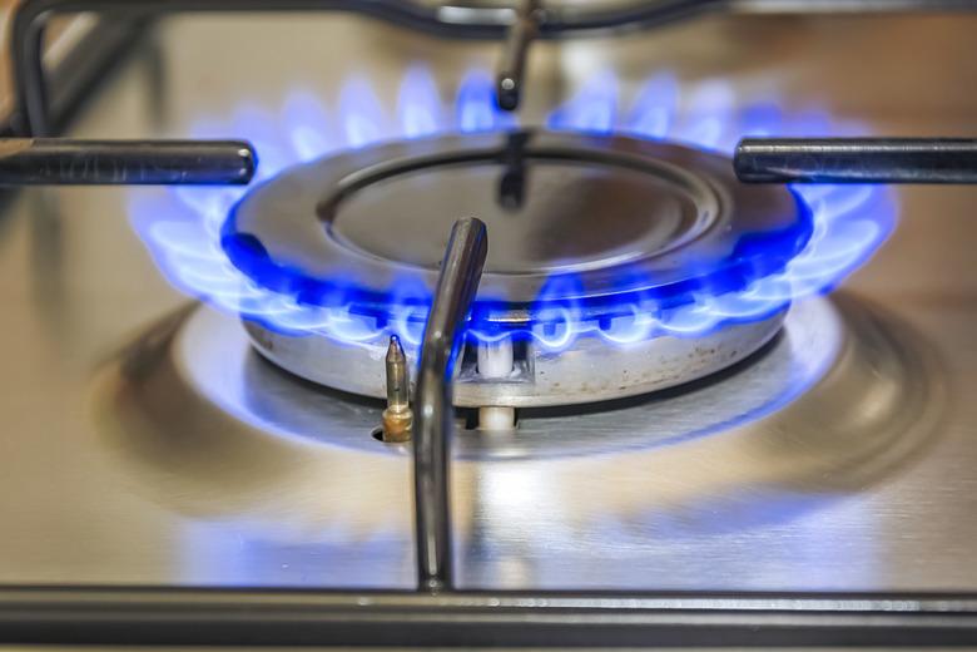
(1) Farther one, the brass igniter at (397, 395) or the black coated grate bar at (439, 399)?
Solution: It would be the brass igniter.
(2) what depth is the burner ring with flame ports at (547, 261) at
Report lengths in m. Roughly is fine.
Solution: Close to 0.29 metres.
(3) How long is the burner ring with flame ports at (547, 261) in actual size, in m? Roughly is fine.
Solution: Roughly 0.07 metres at its longest.
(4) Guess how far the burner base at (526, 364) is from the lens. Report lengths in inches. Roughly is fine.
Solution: 11 inches, roughly.
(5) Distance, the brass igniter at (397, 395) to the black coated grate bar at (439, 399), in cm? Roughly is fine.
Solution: Looks like 4 centimetres.
